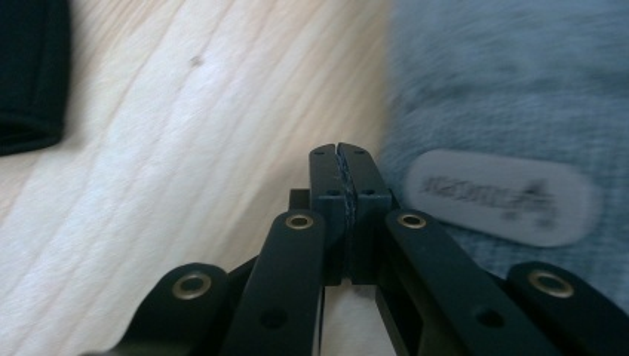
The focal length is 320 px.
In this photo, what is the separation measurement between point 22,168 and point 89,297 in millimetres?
47

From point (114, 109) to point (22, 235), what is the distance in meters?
0.047

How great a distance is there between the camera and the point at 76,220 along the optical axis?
100 mm

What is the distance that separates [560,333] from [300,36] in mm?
123

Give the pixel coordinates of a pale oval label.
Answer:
(502, 196)

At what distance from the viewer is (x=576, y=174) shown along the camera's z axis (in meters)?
0.079

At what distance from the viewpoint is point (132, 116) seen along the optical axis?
111 millimetres

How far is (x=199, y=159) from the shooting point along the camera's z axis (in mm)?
111

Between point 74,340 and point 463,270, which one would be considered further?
point 74,340

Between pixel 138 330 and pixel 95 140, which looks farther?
pixel 95 140

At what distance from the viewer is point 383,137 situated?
0.123 metres

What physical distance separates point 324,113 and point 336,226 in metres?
0.053

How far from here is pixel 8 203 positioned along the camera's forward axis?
0.098m

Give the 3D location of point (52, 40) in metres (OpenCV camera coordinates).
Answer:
(-0.084, -0.044, 0.102)

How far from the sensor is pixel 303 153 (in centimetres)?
11.8

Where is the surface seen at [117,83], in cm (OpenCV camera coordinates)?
(-6.9, -3.3, 11.3)

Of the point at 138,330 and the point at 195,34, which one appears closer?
the point at 138,330

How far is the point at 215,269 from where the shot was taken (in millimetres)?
68
